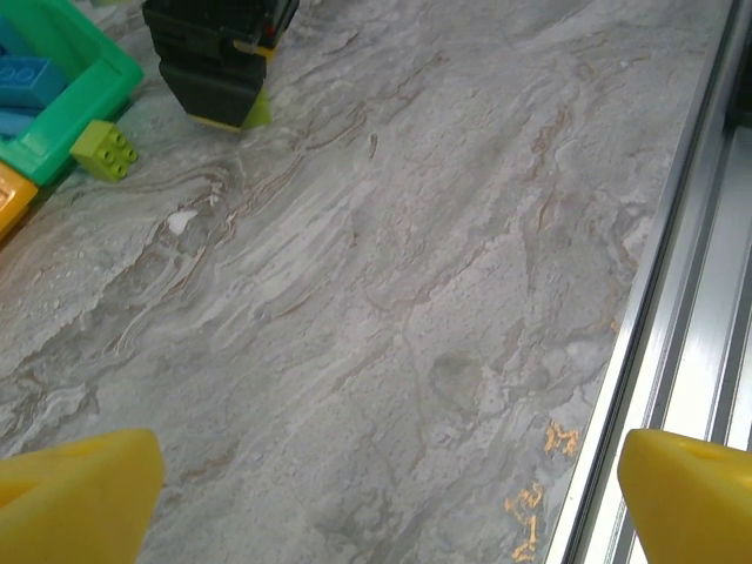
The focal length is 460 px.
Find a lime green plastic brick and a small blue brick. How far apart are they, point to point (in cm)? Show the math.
Lime green plastic brick: pixel (102, 149), depth ≈ 32.4 cm
Small blue brick: pixel (14, 122), depth ≈ 33.3 cm
Difference across the image ≈ 7.4 cm
Depth difference = 33.3 - 32.4 = 0.9 cm
Total distance = sqrt(difference across the image^2 + depth difference^2) = sqrt(7.4^2 + 0.9^2) = 7.5 cm
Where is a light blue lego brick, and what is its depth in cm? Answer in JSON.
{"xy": [32, 81], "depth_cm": 33.9}
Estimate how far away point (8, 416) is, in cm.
27.2
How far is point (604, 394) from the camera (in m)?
0.250
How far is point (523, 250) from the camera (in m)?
0.292
